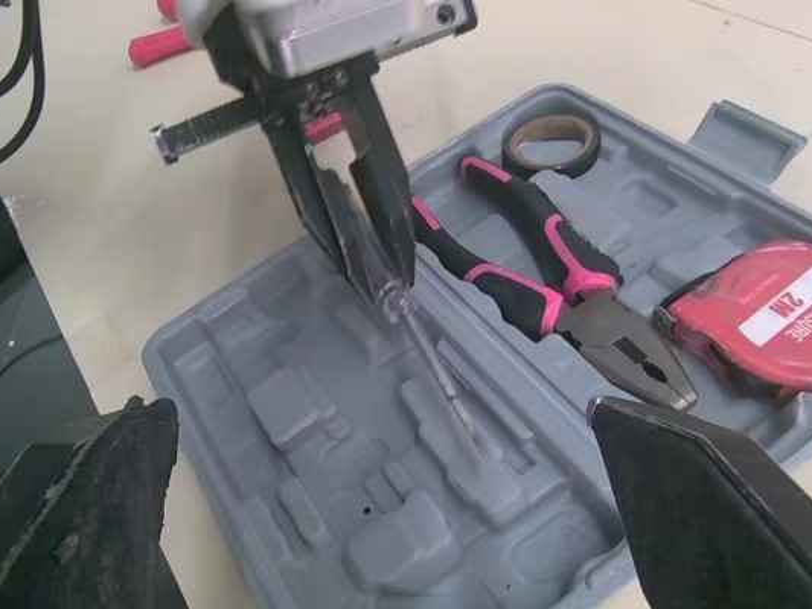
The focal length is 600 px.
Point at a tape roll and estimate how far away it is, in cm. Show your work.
Location: (552, 128)
Edge pixels: (502, 148), (598, 145)
Span in the image = sqrt((598 - 502)^2 + (148 - 145)^2) = 96 px
Actual span: about 4.4 cm
Depth = focal length * actual span / span in the image = 600 * 4.4 / 96 = 27.5 cm
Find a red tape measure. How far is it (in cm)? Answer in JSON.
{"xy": [753, 318], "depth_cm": 21.0}
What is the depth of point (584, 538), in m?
0.196
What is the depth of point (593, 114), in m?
0.290
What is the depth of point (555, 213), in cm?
26.1
